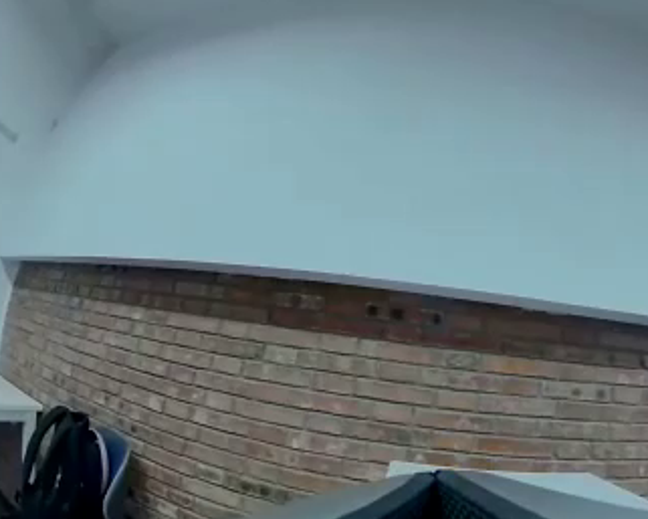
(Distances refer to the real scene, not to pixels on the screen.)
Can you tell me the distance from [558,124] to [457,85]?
39.2 cm

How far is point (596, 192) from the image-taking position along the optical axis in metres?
0.716

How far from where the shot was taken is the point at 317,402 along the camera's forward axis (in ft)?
2.755

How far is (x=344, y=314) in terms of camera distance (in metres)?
0.931

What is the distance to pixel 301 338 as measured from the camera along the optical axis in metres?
0.939

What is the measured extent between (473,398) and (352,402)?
0.351 m

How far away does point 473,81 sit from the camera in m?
1.021

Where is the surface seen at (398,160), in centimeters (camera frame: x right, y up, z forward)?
(21.7, 31.3, 93.8)

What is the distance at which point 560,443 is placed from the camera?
22.58 inches

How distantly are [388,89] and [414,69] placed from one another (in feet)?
0.527

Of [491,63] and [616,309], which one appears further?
[491,63]

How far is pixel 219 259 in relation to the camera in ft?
3.186

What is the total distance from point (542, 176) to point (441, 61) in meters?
0.660

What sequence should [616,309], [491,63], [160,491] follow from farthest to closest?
1. [491,63]
2. [160,491]
3. [616,309]

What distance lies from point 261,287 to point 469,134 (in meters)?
0.846

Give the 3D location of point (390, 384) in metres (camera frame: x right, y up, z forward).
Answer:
(0.176, -0.352, 0.799)

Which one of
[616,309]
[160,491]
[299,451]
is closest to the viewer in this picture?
[616,309]

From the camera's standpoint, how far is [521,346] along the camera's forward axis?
72.8 centimetres

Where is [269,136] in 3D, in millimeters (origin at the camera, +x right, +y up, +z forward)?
(-204, 438, 1136)

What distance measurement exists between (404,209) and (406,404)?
560mm

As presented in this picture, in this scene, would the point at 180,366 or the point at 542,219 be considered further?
the point at 180,366

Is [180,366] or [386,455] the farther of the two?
[180,366]

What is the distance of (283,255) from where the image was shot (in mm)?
906
